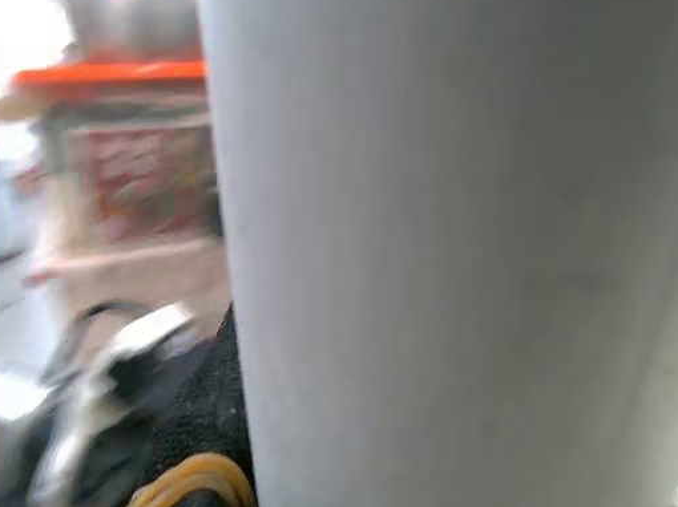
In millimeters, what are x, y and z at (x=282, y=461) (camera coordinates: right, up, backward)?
(-7, -25, -66)

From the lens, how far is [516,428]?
0.053m

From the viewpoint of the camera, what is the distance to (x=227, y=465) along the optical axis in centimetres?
6.7

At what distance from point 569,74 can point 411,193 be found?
0.048 ft

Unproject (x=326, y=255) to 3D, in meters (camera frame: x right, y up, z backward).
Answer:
(-0.001, 0.000, -0.050)

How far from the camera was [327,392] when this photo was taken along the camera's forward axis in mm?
57

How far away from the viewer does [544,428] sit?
53mm

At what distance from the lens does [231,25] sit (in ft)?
0.157

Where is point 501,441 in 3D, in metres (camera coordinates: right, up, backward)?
(0.016, -0.019, -0.054)

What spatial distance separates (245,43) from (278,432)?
0.043 metres

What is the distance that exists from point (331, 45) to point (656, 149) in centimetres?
2.6

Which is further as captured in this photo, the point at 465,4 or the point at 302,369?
the point at 302,369

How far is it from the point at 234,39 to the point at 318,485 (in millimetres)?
50

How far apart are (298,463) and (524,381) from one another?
0.095ft

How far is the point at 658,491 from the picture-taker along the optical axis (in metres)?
0.064

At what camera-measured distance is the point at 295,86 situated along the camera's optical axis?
45 millimetres

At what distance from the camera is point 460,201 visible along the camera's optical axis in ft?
0.143

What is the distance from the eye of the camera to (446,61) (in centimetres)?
4.0

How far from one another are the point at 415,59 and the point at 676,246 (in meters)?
0.027
